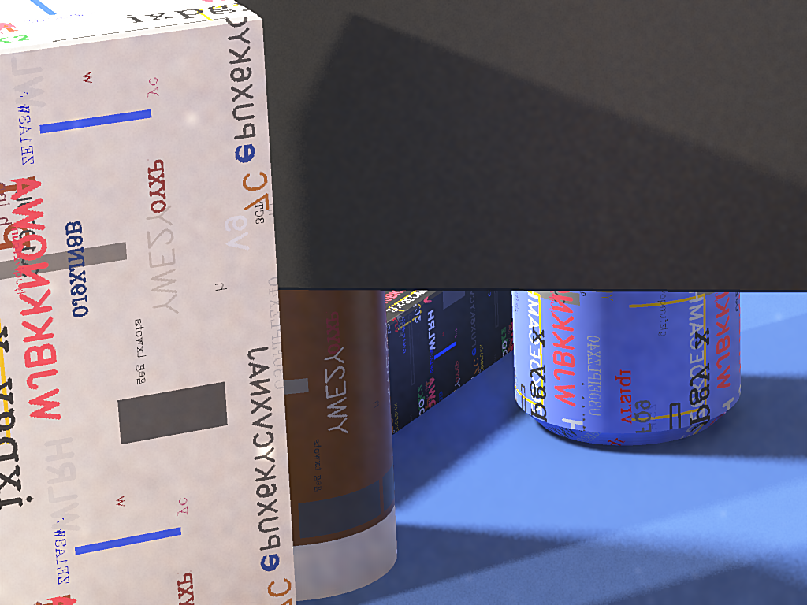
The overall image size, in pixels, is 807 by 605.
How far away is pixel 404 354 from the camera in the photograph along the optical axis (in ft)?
2.889

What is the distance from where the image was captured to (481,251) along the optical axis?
0.694 meters

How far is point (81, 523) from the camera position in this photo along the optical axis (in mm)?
606

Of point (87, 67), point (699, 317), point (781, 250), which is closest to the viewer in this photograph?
point (87, 67)

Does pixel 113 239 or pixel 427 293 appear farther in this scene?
pixel 427 293

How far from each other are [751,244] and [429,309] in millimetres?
218

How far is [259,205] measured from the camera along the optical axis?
60.1 cm

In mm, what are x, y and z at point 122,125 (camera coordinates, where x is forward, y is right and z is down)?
(585, -53, -33)

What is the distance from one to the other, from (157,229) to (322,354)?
0.169 meters

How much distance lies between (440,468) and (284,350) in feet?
0.373

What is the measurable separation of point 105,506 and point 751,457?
11.49 inches

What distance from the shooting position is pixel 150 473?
609 millimetres

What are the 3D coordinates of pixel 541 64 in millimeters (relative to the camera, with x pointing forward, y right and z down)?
(678, 30, -52)

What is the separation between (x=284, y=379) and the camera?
75.8 cm

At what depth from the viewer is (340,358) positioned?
762 millimetres

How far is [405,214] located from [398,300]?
7.71 inches

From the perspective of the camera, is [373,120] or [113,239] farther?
[373,120]

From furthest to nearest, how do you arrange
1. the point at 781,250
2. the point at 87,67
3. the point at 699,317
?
the point at 699,317 → the point at 781,250 → the point at 87,67

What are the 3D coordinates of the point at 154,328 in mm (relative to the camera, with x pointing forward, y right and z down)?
(600, -48, 5)

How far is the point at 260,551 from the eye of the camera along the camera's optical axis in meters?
0.623

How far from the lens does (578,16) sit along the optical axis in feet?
2.208

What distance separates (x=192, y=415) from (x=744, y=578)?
21.8 cm
